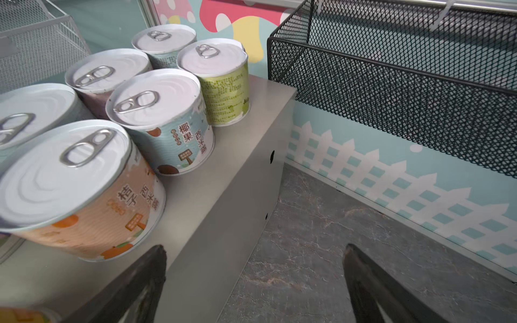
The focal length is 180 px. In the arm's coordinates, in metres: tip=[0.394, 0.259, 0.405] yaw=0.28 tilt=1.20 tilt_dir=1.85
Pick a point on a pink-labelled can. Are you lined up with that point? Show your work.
Pink-labelled can: pixel (95, 75)
Going straight down, the gripper lands at: (252, 310)
Gap right in the picture ≈ -0.151 m
Gap up in the picture ≈ 0.145 m
Picture right, in the arm's axes = (cos(yaw), sin(yaw)) = (cos(0.28), sin(0.28)) = (0.961, 0.276)
Picture up, in the arm's axes = (-sin(yaw), cos(yaw)) = (-0.276, 0.961)
Move = gap right × picture right + gap up × picture up = -0.151 × (0.961, 0.276) + 0.145 × (-0.276, 0.961) = (-0.185, 0.098) m
Goal = tip + move = (0.394, 0.259) + (-0.185, 0.098) = (0.209, 0.357) m
Length of the move = √((-0.185)² + 0.098²) = 0.209 m
Lined up (within 0.02 m)? 0.209 ≥ 0.02, so no
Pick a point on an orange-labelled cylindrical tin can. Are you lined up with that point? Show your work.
Orange-labelled cylindrical tin can: pixel (83, 192)
Going straight down, the gripper lands at: (252, 310)
Gap right in the picture ≈ -0.091 m
Gap up in the picture ≈ 0.026 m
Picture right, in the arm's axes = (cos(yaw), sin(yaw)) = (cos(0.28), sin(0.28)) = (0.961, 0.276)
Picture up, in the arm's axes = (-sin(yaw), cos(yaw)) = (-0.276, 0.961)
Move = gap right × picture right + gap up × picture up = -0.091 × (0.961, 0.276) + 0.026 × (-0.276, 0.961) = (-0.095, 0.000) m
Goal = tip + move = (0.394, 0.259) + (-0.095, 0.000) = (0.299, 0.259) m
Length of the move = √((-0.095)² + 0.000²) = 0.095 m
Lined up (within 0.02 m)? 0.095 ≥ 0.02, so no
